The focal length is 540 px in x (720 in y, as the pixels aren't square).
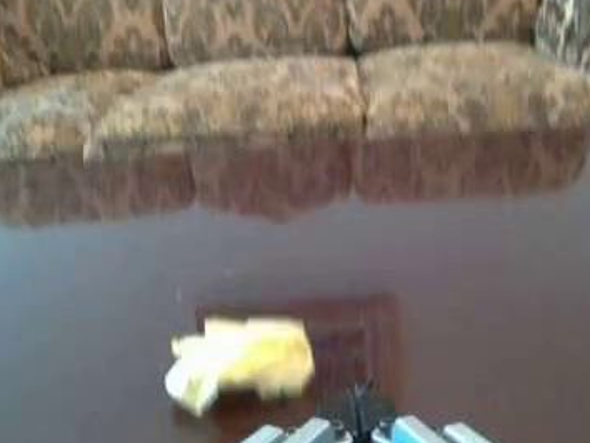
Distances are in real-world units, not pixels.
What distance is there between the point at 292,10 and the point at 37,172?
99.3cm

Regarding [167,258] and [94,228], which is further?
[94,228]

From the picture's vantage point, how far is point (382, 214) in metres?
0.540

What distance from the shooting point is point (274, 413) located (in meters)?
0.313

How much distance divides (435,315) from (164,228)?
0.954 ft

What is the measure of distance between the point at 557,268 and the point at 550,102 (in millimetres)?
709

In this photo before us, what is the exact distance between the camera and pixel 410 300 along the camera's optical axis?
15.85 inches

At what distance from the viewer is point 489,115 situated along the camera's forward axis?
3.383 feet

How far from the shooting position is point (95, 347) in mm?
390

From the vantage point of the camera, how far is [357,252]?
0.475 meters

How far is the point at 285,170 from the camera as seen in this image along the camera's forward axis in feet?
2.220

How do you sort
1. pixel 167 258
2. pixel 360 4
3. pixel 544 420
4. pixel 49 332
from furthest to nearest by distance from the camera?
pixel 360 4 > pixel 167 258 > pixel 49 332 > pixel 544 420

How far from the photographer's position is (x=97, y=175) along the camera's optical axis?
711 mm

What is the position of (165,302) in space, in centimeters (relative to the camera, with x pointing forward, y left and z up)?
(43.4, 10.2, -4.8)

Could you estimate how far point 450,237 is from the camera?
1.588 feet

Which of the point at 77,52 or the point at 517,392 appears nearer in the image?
the point at 517,392

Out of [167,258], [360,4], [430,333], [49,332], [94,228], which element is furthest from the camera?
[360,4]

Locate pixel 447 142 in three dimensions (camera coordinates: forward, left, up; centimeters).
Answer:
(71.7, -20.4, 7.9)

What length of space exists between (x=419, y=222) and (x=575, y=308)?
17.0 centimetres

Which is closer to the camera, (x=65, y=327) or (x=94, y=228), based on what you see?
(x=65, y=327)

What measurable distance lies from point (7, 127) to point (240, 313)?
3.157ft

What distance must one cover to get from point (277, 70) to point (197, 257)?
3.041ft

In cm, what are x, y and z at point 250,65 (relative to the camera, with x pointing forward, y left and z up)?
(146.5, 11.6, 31.3)
